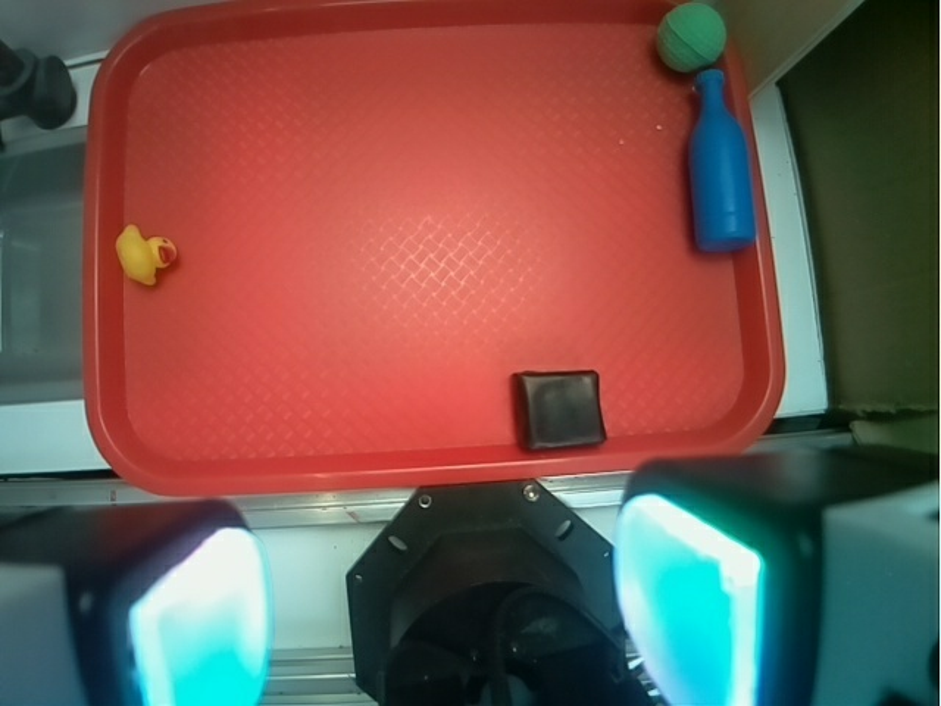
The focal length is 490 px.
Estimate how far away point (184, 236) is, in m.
0.292
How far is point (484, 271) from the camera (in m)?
0.294
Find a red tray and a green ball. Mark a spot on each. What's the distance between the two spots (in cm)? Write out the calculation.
Red tray: pixel (419, 202), depth ≈ 29.7 cm
Green ball: pixel (691, 36), depth ≈ 27.0 cm
Offset in the image plane ≈ 18.7 cm
Depth offset = 29.7 - 27.0 = 2.7 cm
Straight-line distance = √(offset in the image plane² + depth offset²) = √(18.7² + 2.7²) = 18.9 cm
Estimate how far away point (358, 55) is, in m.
0.302
